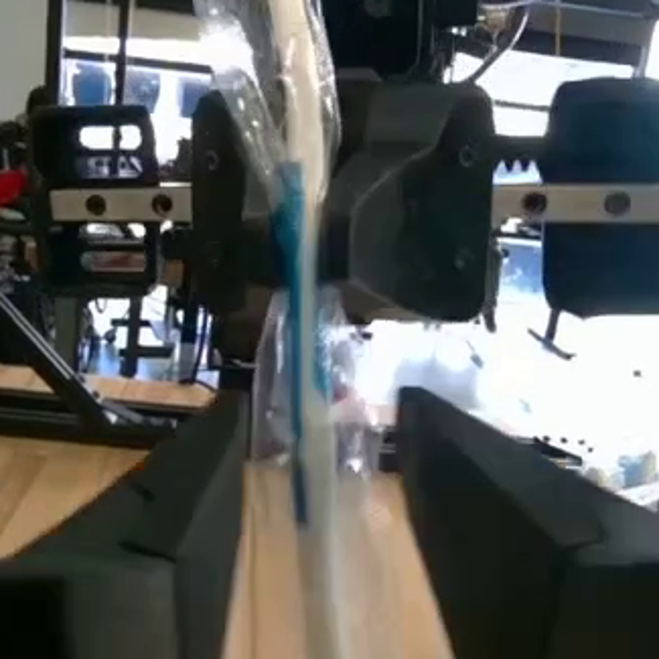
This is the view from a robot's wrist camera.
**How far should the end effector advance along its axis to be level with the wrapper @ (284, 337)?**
8 millimeters

